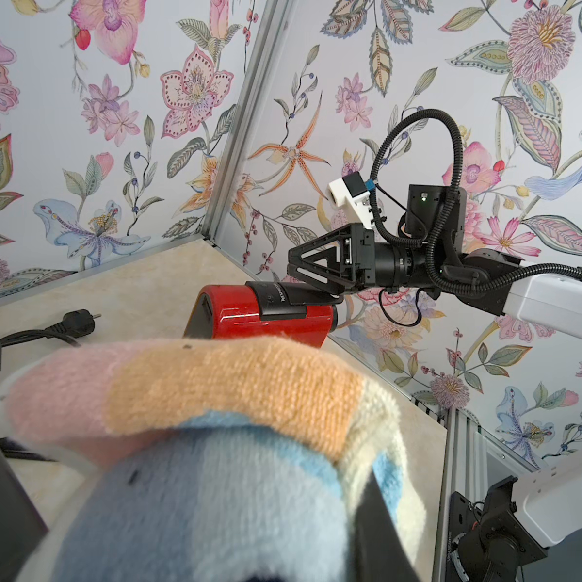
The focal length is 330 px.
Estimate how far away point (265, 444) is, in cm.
7.3
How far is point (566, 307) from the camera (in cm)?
33.5
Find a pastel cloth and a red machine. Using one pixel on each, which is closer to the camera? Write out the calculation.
Pastel cloth: at (265, 463), depth: about 6.9 cm
Red machine: at (258, 308), depth: about 41.0 cm
Compare the depths: 6.9 < 41.0
Closer: pastel cloth
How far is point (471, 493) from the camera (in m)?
0.079
